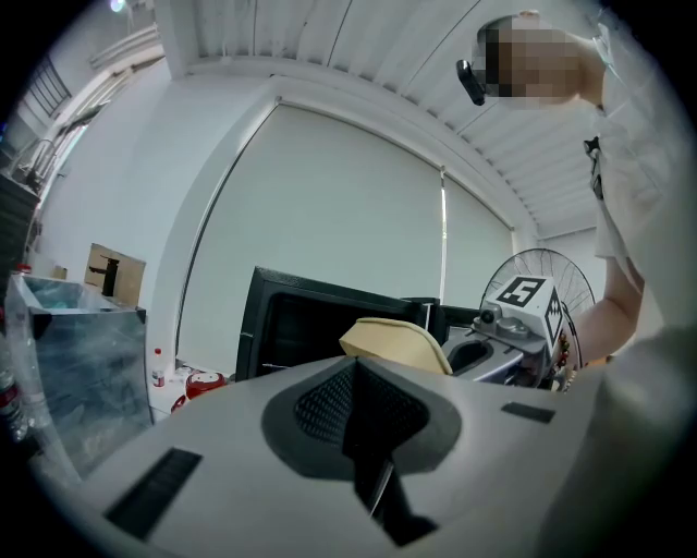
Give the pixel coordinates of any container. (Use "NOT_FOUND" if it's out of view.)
column 395, row 340
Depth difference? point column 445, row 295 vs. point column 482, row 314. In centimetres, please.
108.5 cm
